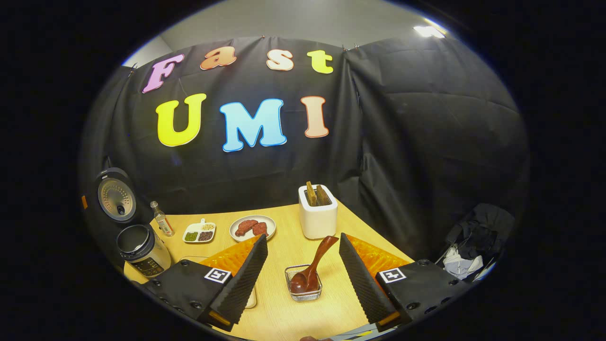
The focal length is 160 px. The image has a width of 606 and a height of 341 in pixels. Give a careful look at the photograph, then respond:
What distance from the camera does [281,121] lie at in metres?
0.865

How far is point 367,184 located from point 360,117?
0.551 meters

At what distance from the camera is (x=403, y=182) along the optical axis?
0.793 m

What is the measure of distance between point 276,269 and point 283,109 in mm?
918

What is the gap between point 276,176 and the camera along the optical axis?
0.945 m

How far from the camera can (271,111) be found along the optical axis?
2.682ft

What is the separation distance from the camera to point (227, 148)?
0.768 m

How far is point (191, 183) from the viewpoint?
2.416ft

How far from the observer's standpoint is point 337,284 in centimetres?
31.0

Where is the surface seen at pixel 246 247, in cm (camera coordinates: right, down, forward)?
(-4.8, 7.1, 10.9)

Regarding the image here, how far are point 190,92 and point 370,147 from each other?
1268 mm

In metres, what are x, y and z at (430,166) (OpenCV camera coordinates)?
(0.697, -0.049, 0.610)

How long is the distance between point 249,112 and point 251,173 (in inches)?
16.00

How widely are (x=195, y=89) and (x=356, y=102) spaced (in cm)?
110.4

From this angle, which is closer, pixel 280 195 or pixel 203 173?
pixel 203 173

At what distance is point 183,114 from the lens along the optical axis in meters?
0.617

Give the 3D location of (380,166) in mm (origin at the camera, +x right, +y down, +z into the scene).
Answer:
(529, -54, 937)

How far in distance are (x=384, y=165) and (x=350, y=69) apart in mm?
917

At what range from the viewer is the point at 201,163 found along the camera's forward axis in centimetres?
74.4

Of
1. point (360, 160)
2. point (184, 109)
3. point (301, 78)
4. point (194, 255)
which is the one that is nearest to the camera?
point (194, 255)

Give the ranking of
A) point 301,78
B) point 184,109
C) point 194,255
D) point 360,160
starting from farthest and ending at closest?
1. point 360,160
2. point 301,78
3. point 184,109
4. point 194,255

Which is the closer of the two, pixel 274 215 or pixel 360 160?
pixel 274 215

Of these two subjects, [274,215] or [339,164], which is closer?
[274,215]
